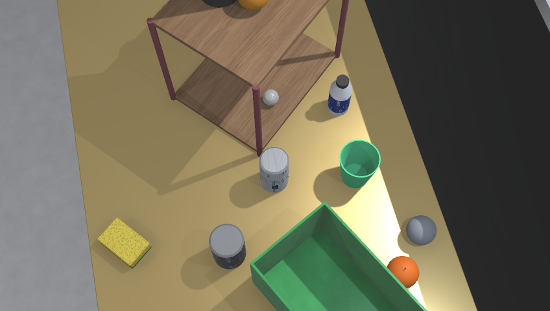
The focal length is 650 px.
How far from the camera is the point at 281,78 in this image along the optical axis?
1.626 m

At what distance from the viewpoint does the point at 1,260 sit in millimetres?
2100

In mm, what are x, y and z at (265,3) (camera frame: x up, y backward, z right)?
(305, -1300, -19)

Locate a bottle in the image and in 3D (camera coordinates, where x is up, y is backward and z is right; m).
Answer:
(340, 96), at (0.138, -1.511, 0.152)

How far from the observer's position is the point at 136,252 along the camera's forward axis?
56.27 inches

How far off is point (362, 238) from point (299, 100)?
0.376 meters

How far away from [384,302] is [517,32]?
0.625 metres

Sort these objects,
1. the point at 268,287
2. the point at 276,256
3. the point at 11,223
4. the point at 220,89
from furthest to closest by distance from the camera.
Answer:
the point at 11,223 > the point at 220,89 > the point at 276,256 > the point at 268,287

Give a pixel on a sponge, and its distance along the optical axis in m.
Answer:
[124,243], 1.437 m

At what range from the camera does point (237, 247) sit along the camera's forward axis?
1.352m

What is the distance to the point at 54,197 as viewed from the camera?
2.186 m

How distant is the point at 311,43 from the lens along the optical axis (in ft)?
5.468

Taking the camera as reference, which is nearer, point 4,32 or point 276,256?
point 276,256

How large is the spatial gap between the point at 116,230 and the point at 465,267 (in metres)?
0.954

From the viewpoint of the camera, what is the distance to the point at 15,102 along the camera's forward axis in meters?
2.330

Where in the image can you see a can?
(274, 169)

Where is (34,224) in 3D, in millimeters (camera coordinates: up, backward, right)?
(-229, -2148, -797)

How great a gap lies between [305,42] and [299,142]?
278mm

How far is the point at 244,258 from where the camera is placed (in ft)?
4.739

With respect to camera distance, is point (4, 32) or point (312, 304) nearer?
point (312, 304)
